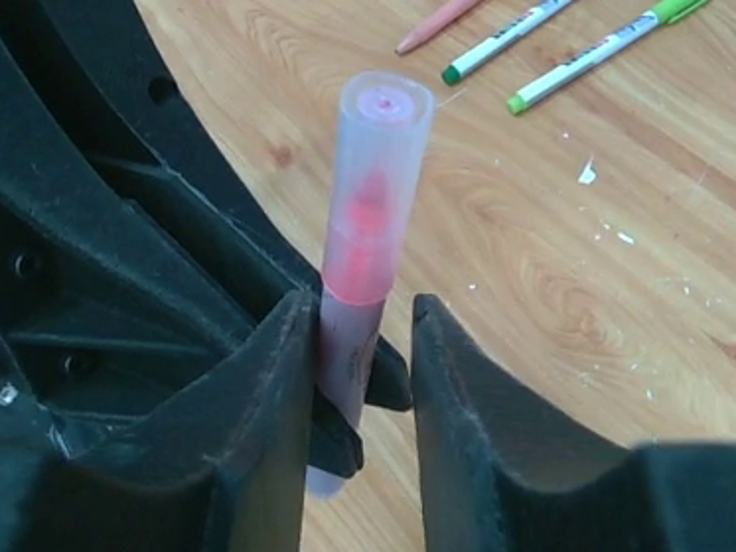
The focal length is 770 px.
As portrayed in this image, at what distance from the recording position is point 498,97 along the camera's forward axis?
433 mm

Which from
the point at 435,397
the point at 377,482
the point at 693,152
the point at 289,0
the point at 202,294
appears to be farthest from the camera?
the point at 289,0

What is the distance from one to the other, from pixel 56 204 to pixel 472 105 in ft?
1.08

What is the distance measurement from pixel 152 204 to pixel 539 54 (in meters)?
0.34

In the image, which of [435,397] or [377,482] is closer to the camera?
[435,397]

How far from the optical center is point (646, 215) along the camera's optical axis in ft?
1.24

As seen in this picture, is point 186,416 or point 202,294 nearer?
point 186,416

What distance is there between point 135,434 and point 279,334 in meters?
0.04

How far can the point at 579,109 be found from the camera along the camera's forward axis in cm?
41.7

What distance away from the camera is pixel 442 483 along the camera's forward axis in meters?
0.11

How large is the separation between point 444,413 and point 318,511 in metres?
0.26

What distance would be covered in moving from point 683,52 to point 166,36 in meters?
0.34

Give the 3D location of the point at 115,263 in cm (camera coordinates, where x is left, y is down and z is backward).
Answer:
(4.7, -0.2, -14.2)

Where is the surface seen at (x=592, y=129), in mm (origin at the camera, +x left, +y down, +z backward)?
(-121, -79, -408)

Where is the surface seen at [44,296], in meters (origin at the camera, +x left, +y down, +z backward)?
(0.070, 0.004, -0.168)

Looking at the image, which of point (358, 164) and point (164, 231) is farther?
point (164, 231)

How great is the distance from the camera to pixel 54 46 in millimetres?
147

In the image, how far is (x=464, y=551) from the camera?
8.7cm

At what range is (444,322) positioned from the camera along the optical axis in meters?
0.13

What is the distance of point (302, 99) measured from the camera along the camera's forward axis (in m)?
0.47

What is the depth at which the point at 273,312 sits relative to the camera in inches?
5.23

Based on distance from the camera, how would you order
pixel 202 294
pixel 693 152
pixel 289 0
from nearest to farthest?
pixel 202 294 < pixel 693 152 < pixel 289 0

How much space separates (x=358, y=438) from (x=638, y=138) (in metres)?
0.30
